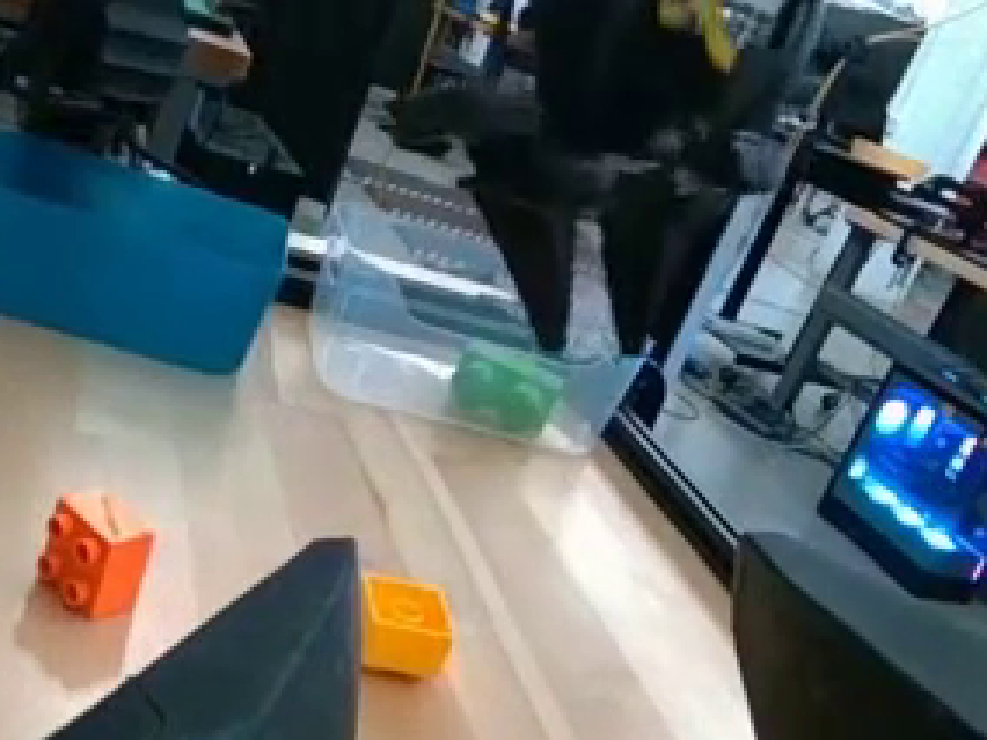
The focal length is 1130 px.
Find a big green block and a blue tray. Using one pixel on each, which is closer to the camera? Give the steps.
Big green block: pixel (509, 390), depth: about 66.7 cm
Blue tray: pixel (85, 244), depth: about 57.7 cm
Comparison: 57.7 < 66.7
Closer: blue tray
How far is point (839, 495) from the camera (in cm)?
366.3
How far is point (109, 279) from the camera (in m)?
0.587
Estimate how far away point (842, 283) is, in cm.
418.2
